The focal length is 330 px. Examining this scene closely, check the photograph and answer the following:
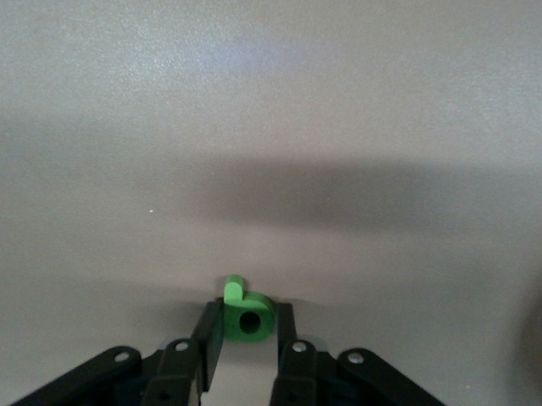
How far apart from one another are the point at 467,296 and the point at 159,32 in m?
0.188

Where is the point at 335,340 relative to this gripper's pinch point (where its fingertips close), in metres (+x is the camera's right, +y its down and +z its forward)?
(0.043, 0.010, 0.004)

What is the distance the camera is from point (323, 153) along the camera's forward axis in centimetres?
14.6

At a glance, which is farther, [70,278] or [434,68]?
[70,278]

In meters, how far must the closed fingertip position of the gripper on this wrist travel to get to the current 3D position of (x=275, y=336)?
0.015

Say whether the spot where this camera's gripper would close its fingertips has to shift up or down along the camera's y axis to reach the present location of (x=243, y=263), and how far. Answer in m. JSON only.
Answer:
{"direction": "up", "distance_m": 0.031}

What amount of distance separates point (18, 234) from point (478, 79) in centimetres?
22.3

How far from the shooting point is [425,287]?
16.1 cm

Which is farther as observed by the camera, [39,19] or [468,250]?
[468,250]

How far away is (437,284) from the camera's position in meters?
0.160

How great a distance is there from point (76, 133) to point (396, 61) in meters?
0.143

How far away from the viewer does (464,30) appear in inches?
5.29

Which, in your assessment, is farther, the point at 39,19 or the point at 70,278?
the point at 70,278

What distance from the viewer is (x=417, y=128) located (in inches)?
5.65

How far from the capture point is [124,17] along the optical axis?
13.5cm

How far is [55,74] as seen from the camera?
5.51 inches

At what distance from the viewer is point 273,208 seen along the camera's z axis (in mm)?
152

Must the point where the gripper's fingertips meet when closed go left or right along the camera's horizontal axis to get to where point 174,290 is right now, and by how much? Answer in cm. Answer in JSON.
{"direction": "left", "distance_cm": 3.8}

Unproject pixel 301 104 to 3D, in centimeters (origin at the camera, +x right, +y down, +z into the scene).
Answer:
(1.2, -4.3, 14.2)

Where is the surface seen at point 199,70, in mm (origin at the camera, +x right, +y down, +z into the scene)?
(-31, -57, 139)

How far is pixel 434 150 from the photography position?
14.6 cm

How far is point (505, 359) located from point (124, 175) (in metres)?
0.212

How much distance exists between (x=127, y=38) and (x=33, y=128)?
0.193 ft

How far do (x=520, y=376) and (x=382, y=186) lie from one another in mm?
130

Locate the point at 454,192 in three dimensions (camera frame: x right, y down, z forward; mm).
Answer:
(83, -5, 150)
